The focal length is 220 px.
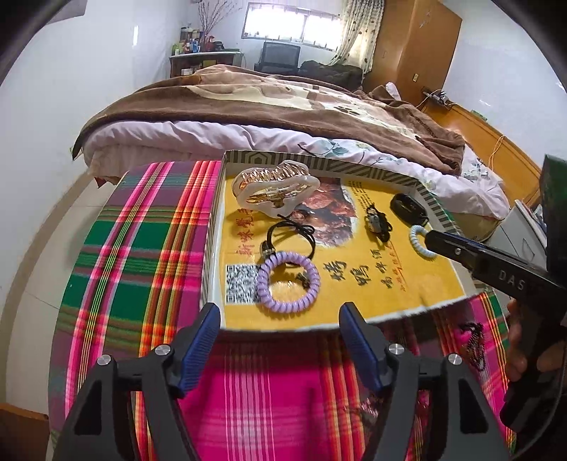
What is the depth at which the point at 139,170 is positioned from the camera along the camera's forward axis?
267mm

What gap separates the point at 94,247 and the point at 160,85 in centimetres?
81.3

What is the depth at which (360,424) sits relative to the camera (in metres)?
0.120

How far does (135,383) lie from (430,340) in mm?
243

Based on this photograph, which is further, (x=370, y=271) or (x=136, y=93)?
(x=136, y=93)

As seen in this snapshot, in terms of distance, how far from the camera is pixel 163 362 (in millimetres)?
64

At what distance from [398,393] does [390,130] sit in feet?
3.566

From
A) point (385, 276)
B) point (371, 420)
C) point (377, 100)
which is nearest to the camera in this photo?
point (371, 420)

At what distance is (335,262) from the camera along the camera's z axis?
211 millimetres

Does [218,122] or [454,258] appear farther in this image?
[218,122]

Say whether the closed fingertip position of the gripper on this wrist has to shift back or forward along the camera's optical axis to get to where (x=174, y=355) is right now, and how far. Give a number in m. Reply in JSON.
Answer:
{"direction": "back", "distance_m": 0.061}

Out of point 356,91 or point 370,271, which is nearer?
point 370,271

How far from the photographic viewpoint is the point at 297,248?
0.215 meters

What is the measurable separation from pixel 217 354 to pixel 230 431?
0.197 ft

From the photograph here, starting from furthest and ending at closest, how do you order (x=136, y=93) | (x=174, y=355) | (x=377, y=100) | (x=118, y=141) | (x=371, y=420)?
1. (x=377, y=100)
2. (x=136, y=93)
3. (x=118, y=141)
4. (x=371, y=420)
5. (x=174, y=355)

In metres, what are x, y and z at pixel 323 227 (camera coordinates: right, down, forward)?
(0.048, -0.023, 0.239)

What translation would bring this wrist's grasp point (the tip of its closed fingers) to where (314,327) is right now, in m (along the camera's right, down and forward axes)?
(0.022, 0.017, 0.003)

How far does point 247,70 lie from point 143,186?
1.724m

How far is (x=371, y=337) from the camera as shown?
85 mm

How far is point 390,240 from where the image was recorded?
247 millimetres

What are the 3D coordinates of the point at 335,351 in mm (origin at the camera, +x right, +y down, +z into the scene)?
(44, 84, 159)

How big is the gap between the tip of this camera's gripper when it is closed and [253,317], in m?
0.046

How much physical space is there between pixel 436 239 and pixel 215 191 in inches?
8.31

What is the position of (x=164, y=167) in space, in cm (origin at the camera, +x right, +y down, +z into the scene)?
(-17.5, -12.1, 27.7)

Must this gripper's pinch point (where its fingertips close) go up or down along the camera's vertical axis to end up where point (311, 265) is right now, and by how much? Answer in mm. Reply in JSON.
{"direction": "up", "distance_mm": 20}

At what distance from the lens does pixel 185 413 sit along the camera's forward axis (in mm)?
109

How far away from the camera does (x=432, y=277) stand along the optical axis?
8.77 inches
